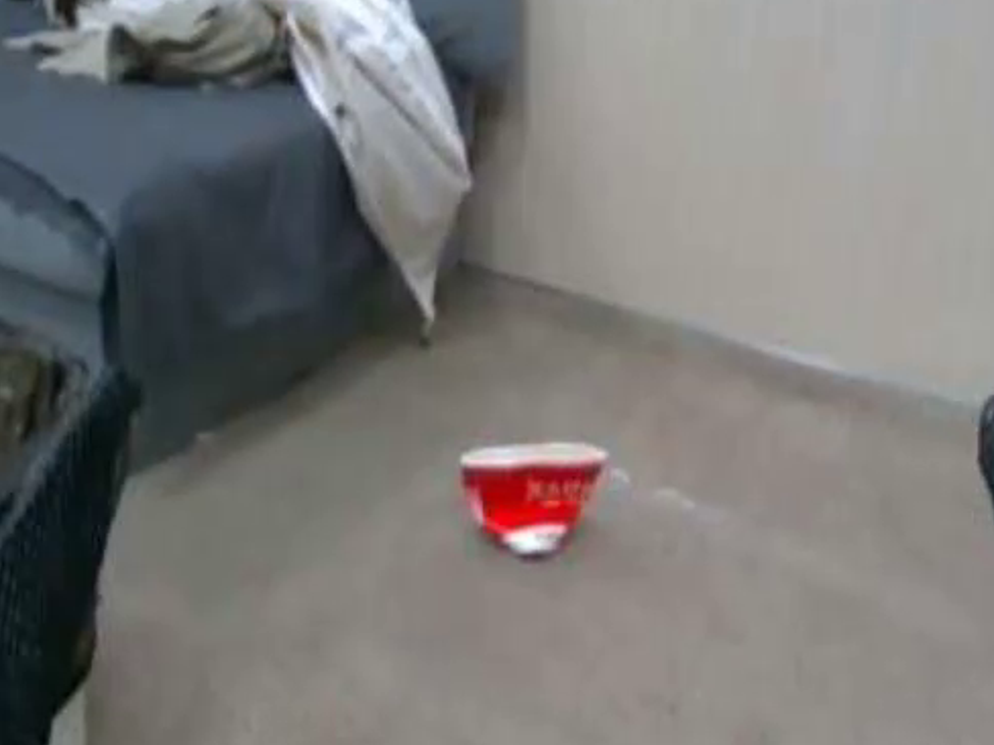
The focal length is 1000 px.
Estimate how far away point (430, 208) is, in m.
1.42
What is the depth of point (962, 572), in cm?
110.7
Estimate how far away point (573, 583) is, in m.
1.06
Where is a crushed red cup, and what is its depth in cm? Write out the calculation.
Location: (526, 491)
Endpoints: (469, 504), (591, 496)
Apparent span = sqrt((591 - 469)^2 + (504 - 496)^2) = 122 px
Actual span ≈ 13.4 cm
Depth = focal length * actual span / apparent span = 1000 * 13.4 / 122 = 109.8 cm
